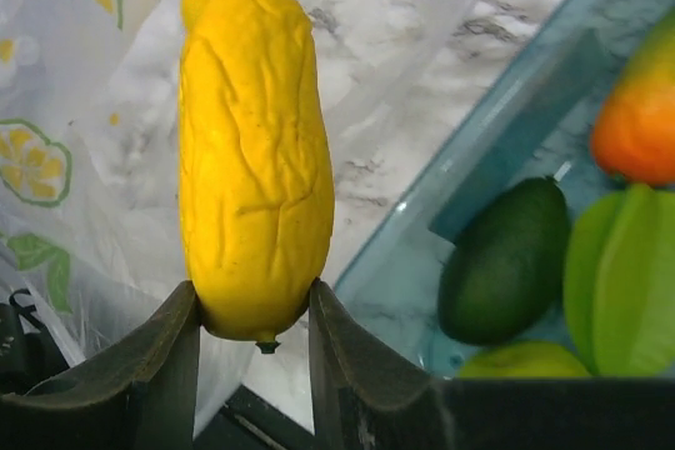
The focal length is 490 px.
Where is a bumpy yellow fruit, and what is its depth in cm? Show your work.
Position in the image: (258, 151)
Endpoints: (180, 165), (330, 165)
Apparent size = 330 - 180 = 150 px
True size ≈ 4.2 cm
Depth = focal length × true size / apparent size = 490 × 4.2 / 150 = 13.7 cm
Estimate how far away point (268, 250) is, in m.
0.125
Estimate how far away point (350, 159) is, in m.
0.370
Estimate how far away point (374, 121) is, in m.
0.365
